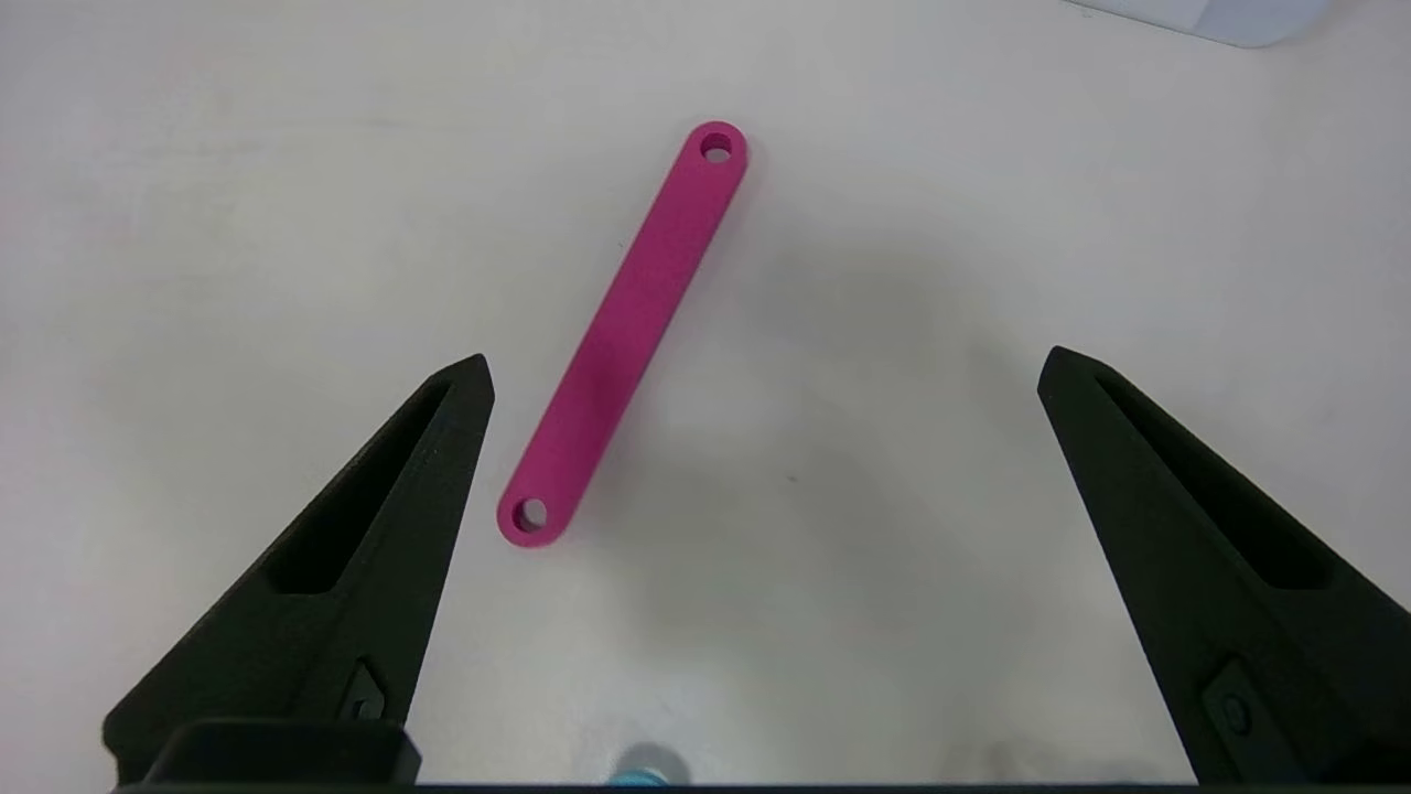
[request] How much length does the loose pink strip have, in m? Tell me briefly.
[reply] Probably 0.128m.
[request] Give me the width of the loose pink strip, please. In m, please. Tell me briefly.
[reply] 0.019m wide.
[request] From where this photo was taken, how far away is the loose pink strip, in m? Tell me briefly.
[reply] The loose pink strip sits about 0.191m away.
